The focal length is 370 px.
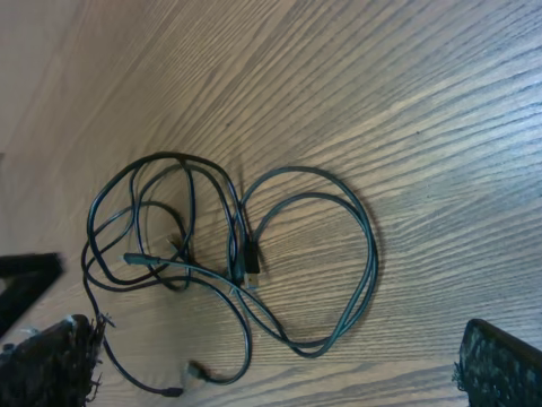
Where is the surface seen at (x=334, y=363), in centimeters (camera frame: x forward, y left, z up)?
(28.7, -5.1, -12.6)

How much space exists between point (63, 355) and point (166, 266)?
0.376 meters

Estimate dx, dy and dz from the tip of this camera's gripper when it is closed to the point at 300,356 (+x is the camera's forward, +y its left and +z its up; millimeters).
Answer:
(216, -22, -96)

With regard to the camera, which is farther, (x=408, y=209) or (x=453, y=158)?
(x=408, y=209)

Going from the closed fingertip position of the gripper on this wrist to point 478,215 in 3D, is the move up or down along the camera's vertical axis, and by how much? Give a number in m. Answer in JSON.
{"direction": "up", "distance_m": 0.027}

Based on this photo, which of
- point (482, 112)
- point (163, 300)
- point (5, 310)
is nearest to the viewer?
point (482, 112)

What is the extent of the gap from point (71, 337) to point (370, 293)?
0.214 meters

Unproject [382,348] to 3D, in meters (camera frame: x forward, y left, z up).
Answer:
(0.258, -0.079, -0.103)

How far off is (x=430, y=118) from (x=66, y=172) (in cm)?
61.7

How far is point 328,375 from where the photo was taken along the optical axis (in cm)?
29.3

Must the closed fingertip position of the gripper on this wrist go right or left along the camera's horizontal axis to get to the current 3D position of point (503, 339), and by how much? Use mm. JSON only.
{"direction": "right", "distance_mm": 47}

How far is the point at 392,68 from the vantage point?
23.3 cm

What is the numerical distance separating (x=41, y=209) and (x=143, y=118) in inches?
18.05

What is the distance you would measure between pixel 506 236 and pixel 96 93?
1.762 feet

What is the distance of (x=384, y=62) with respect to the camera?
0.236 meters

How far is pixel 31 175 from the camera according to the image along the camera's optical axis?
0.787m

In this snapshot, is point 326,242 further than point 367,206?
Yes

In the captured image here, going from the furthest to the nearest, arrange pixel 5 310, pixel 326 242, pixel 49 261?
pixel 326 242, pixel 49 261, pixel 5 310

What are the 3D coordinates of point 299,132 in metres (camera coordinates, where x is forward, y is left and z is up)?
(0.289, -0.023, 0.056)

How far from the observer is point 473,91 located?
0.664ft

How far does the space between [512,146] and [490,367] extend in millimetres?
154

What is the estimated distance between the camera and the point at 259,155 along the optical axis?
0.322 m

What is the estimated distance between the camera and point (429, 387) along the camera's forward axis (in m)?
0.236

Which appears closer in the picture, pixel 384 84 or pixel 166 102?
pixel 384 84

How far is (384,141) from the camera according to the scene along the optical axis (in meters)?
0.242

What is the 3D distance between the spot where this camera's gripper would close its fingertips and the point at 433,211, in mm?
165

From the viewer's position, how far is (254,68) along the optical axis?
31.6 cm
